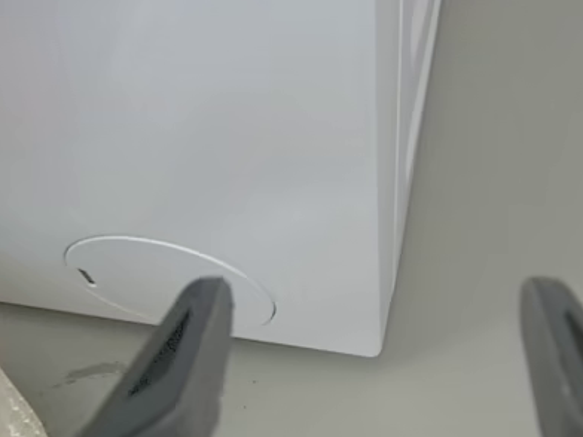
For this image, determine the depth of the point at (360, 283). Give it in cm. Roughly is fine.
36
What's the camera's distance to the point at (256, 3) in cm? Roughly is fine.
22
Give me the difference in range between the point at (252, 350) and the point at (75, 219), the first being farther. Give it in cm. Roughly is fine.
12
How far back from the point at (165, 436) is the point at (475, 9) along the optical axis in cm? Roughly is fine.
56
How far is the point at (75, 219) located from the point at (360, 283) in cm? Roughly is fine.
14
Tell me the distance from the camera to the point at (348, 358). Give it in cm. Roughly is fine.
47
